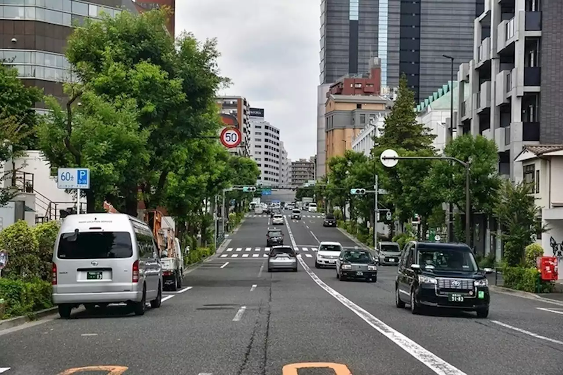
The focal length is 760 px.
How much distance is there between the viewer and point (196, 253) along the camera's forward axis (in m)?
58.1

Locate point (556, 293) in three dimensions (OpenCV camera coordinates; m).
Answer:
(11.28, 4.35, 31.11)

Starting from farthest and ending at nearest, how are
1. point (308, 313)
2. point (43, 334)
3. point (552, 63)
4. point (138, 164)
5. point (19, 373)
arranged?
1. point (552, 63)
2. point (138, 164)
3. point (308, 313)
4. point (43, 334)
5. point (19, 373)

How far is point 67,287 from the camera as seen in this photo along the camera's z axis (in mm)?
17547

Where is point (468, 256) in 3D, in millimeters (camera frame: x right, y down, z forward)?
(4871, 1801, 19797)

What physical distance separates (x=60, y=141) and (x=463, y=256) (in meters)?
16.1

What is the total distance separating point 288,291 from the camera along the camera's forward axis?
2836cm

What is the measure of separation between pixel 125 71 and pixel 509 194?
17587 mm

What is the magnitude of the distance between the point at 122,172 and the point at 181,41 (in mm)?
7723

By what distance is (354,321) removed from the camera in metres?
16.6

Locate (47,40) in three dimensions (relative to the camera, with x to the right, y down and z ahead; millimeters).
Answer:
(-17119, -10770, 55469)

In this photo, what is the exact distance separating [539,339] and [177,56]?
881 inches

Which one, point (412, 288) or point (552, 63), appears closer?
point (412, 288)

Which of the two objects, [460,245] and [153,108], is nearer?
[460,245]

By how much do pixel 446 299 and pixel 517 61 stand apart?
30.8 m

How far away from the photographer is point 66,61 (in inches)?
2221

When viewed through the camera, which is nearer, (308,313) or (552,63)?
(308,313)

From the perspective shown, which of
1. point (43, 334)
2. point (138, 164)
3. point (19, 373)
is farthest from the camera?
point (138, 164)

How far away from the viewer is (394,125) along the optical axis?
2972 inches

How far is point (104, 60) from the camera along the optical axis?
100ft

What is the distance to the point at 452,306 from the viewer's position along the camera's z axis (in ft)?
60.5

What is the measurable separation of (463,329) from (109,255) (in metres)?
8.19

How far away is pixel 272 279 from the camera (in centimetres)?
3756
